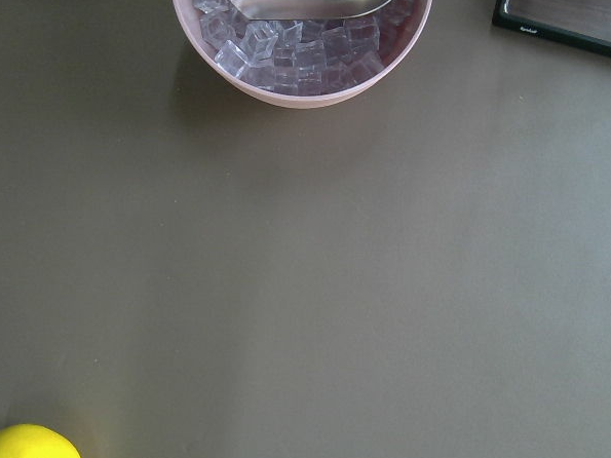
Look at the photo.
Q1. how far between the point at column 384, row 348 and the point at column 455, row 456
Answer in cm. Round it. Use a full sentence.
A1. The real-world distance between the point at column 384, row 348 and the point at column 455, row 456 is approximately 11 cm.

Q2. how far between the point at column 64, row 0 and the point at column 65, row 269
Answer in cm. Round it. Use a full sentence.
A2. The real-world distance between the point at column 64, row 0 and the point at column 65, row 269 is approximately 25 cm.

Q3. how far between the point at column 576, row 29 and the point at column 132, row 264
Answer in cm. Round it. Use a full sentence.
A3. The real-world distance between the point at column 576, row 29 and the point at column 132, row 264 is approximately 47 cm.

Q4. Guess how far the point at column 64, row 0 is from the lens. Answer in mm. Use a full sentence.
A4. From the viewpoint of this photo, the point at column 64, row 0 is 447 mm away.

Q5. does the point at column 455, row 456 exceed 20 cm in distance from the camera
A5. yes

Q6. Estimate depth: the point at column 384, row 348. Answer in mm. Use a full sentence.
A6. The point at column 384, row 348 is at a depth of 425 mm.

